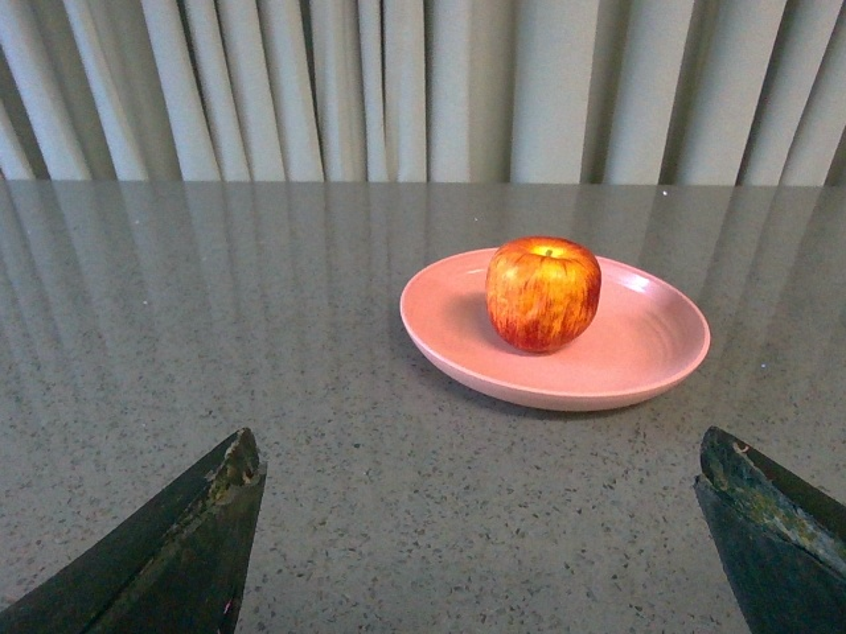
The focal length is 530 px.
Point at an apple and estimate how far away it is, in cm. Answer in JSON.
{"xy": [545, 293], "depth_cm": 29.5}
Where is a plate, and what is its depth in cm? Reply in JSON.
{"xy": [648, 345], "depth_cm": 33.7}
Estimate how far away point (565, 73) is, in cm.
64.2
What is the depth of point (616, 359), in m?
0.327
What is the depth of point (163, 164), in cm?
71.9
